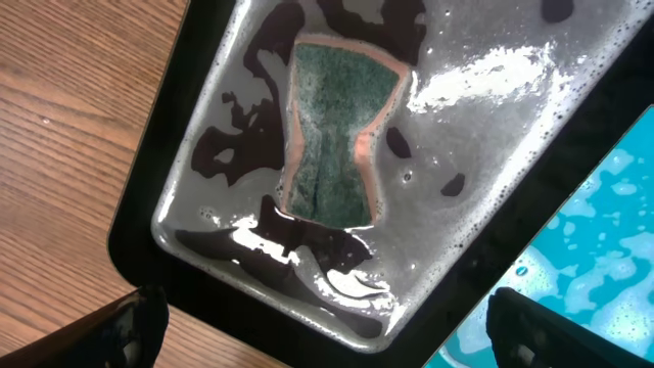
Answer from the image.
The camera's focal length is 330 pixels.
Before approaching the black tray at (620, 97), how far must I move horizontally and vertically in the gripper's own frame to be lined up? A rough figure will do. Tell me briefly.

It's 13 centimetres to the right and 4 centimetres up.

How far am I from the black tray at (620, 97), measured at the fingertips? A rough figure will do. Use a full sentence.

The distance separating the black tray from the fingertips is 16 centimetres.

